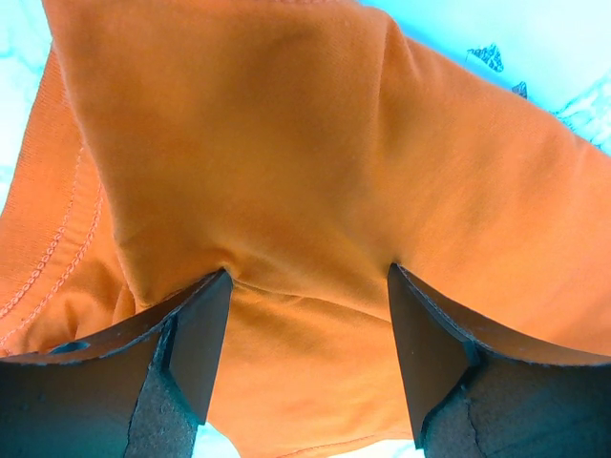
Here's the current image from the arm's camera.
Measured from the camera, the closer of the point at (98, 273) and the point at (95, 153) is the point at (95, 153).
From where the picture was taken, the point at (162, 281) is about 130 mm away.
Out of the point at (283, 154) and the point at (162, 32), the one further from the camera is the point at (283, 154).
